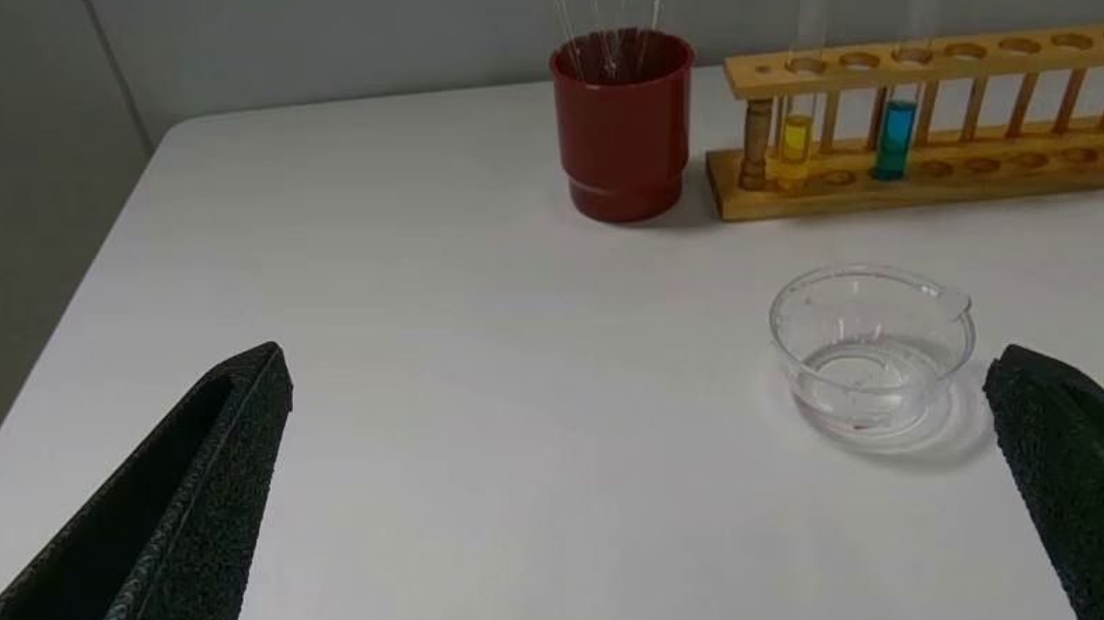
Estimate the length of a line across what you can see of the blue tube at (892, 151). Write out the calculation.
Real size: about 4.7 cm
Edges: (887, 181), (903, 100)
Size in the image = sqrt((903 - 887)^2 + (181 - 100)^2) = 83 px
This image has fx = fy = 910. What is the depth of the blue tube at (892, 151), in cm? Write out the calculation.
Distance from the camera = focal length * real size / size in the image = 910 * 4.7 / 83 = 51.5 cm
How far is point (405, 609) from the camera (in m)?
0.355
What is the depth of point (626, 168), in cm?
51.1
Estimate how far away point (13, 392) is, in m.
0.912
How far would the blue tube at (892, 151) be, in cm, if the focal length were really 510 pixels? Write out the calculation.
Distance from the camera = focal length * real size / size in the image = 510 * 4.7 / 83 = 28.9 cm
